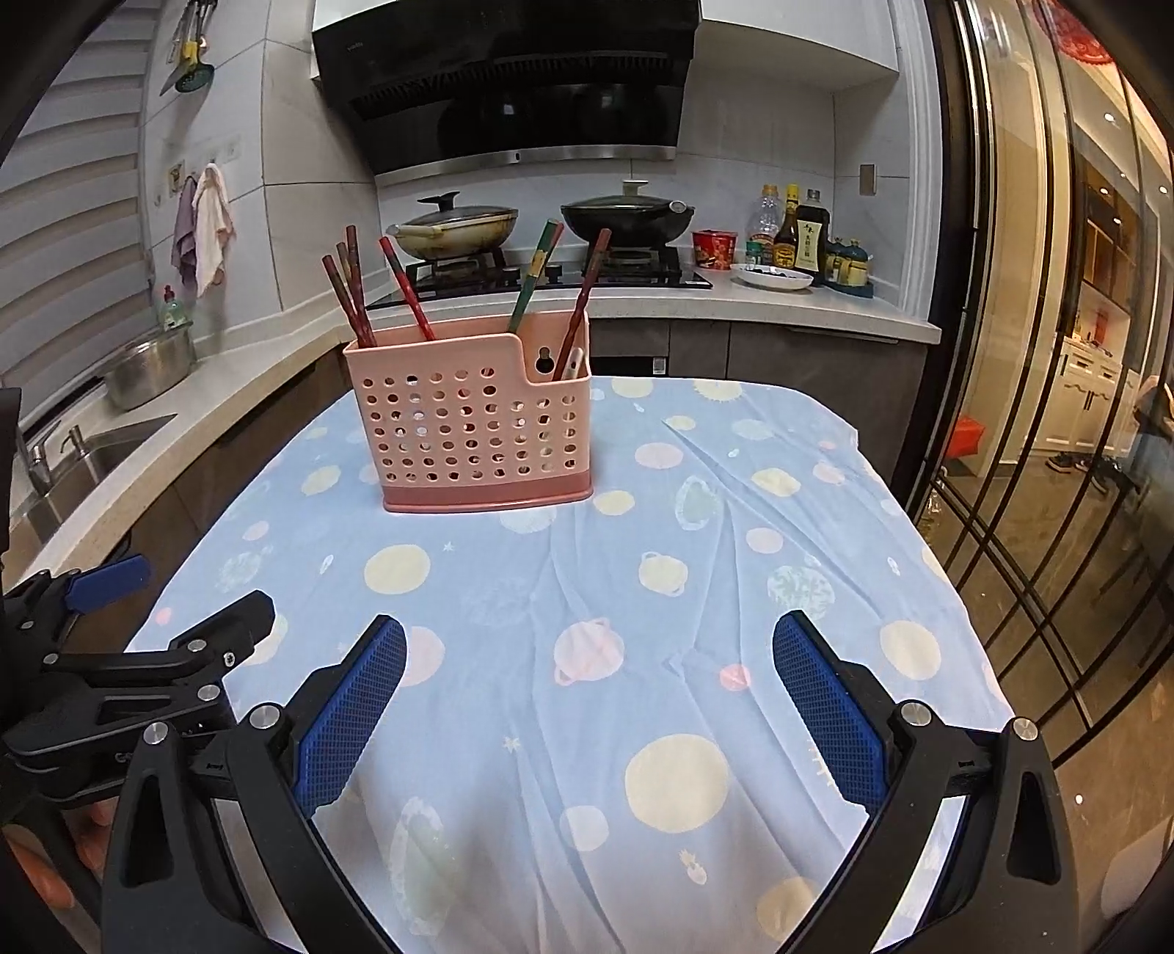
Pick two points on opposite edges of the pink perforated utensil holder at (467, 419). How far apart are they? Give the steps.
Physical span ≈ 15.8 cm
Opposite edges: (462, 319), (482, 510)
Span in pixels = √((482 − 462)² + (510 − 319)²) = 192 px
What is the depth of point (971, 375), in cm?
73.2
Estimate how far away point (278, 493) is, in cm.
39.4
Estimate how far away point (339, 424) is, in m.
0.52
